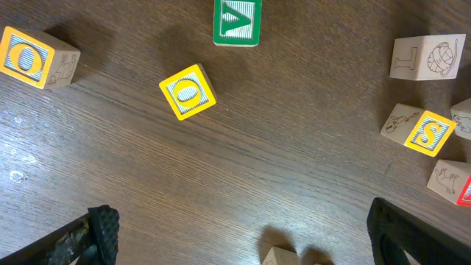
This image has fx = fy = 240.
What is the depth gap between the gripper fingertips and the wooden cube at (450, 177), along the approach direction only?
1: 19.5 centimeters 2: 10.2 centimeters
2
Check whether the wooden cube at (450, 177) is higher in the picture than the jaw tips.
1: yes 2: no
1
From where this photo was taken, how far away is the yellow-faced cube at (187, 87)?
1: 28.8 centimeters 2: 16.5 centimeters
2
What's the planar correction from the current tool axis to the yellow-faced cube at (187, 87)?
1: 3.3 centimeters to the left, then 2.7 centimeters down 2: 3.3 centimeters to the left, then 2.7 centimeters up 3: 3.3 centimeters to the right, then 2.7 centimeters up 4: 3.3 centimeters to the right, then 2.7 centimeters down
2
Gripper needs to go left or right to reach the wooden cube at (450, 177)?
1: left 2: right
2
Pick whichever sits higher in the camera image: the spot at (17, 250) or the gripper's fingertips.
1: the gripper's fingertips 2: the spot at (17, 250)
1
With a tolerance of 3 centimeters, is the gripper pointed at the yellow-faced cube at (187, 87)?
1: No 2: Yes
1
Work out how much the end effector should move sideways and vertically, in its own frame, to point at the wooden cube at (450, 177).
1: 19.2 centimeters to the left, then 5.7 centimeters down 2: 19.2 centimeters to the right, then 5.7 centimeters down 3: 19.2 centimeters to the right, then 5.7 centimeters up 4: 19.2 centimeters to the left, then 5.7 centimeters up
2
